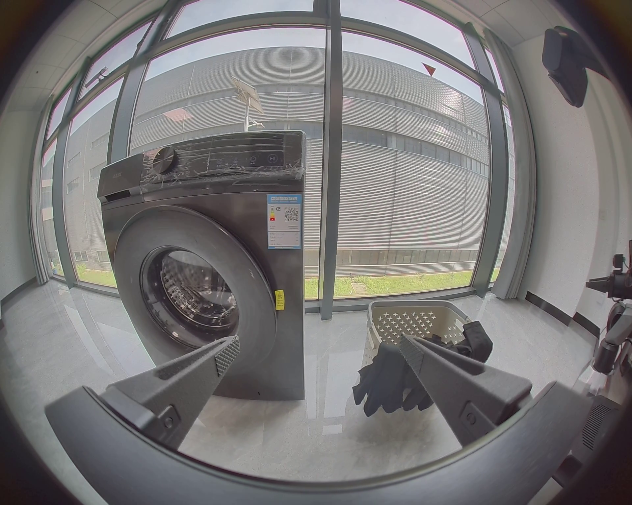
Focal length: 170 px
From the lens, the basket at (411,319) is about 24.0 in away.
From the lens, pixel (208,242) is about 11.4 in away.
Seen from the camera, pixel (423,285) lies at a depth of 48.2 in.
Pixel (400,329) lies at a distance from the basket at (411,319) of about 2.5 in.
Measured from the camera, pixel (212,179) is 11.1 in away.
